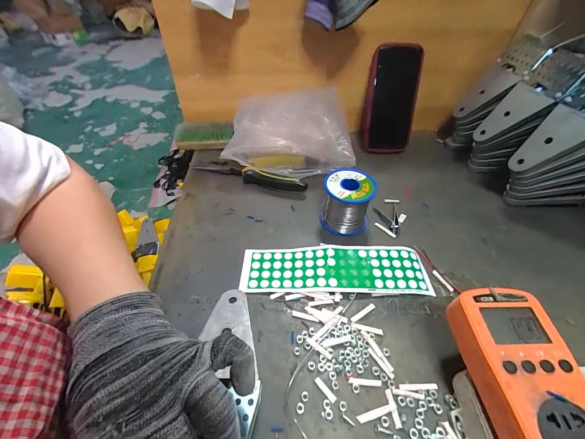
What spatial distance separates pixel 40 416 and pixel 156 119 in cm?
254.1

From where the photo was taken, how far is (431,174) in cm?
48.8

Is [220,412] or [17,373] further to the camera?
[17,373]

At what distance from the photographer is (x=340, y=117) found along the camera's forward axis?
1.805 feet

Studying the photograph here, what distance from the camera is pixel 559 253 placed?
1.217ft

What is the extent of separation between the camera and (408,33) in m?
0.54

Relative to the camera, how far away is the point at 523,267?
0.35m

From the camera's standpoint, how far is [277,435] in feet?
0.74

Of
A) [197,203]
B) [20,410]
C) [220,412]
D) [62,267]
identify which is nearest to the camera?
[220,412]

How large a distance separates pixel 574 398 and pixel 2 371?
1.252ft

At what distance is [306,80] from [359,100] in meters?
0.11

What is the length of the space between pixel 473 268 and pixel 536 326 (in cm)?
13.2

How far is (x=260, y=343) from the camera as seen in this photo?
27.3 cm

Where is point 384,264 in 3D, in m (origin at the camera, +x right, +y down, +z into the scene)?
(0.111, 0.054, 0.335)

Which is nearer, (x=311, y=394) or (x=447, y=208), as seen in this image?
(x=311, y=394)

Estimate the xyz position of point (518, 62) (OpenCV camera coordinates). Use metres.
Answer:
(0.376, -0.261, 0.465)

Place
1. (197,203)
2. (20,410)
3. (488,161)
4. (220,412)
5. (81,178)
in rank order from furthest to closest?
1. (488,161)
2. (197,203)
3. (81,178)
4. (20,410)
5. (220,412)

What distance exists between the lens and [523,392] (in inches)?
7.36

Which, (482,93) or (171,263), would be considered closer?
(171,263)

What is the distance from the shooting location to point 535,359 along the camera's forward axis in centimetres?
20.1

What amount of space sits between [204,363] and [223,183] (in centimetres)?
31.0

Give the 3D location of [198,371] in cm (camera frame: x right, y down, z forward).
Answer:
(-6.0, 9.7, 17.7)

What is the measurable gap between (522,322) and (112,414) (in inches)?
11.31
